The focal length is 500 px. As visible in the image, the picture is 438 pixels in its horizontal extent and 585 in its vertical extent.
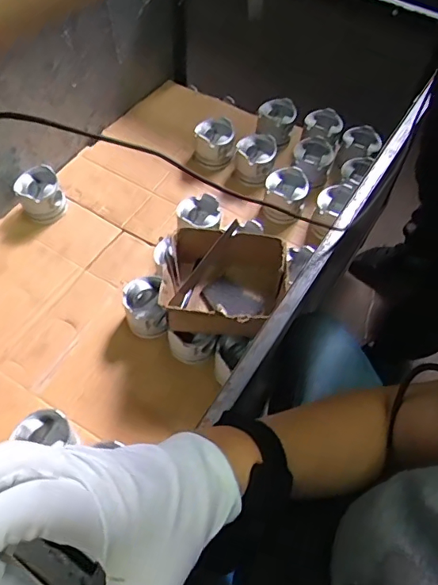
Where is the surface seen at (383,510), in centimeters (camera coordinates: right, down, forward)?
(9.1, 12.0, 28.0)

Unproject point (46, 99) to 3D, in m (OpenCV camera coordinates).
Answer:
(-0.362, -0.405, 1.039)

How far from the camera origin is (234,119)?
1.260 metres

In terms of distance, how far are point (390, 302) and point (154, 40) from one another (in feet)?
2.902

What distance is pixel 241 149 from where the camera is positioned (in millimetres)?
1131

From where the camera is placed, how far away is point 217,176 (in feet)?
3.883

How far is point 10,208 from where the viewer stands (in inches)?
41.92

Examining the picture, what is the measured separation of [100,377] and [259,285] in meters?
0.332

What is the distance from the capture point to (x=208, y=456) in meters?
0.297

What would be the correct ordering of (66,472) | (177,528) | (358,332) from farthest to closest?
(358,332) > (177,528) > (66,472)

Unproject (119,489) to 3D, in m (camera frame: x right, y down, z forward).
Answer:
(-0.048, 0.094, 0.243)

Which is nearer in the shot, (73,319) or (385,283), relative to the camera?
(73,319)

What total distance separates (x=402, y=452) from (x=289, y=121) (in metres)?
0.951

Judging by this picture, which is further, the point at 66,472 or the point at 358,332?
the point at 358,332

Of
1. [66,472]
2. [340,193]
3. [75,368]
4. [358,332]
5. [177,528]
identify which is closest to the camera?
[66,472]

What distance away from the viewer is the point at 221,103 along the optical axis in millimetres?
1296

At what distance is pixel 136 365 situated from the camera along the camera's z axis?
901mm

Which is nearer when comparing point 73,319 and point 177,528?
point 177,528

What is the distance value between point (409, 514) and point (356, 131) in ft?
3.377

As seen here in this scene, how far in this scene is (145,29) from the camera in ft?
3.876

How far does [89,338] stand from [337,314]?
0.701 meters

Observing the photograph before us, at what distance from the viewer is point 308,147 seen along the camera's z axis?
3.770ft

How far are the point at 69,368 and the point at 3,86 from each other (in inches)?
21.36
